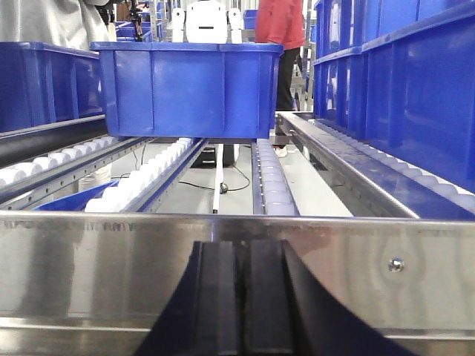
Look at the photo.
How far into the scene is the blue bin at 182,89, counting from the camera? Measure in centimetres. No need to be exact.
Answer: It's 68 centimetres away.
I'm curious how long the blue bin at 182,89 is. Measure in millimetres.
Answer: That's around 321 millimetres.
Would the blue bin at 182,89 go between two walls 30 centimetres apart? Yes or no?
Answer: yes
